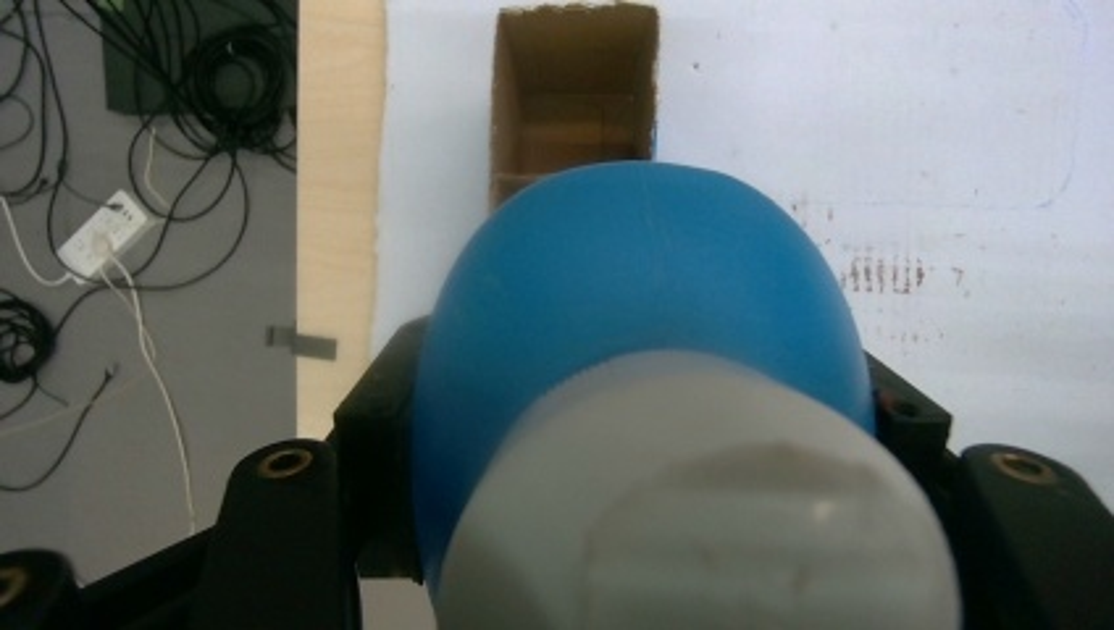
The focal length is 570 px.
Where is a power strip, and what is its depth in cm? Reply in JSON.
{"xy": [98, 234], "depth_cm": 130.8}
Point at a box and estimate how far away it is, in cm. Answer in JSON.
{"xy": [576, 80], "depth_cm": 46.1}
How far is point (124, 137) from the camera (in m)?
1.284
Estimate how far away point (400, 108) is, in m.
0.525
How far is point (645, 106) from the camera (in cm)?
38.1
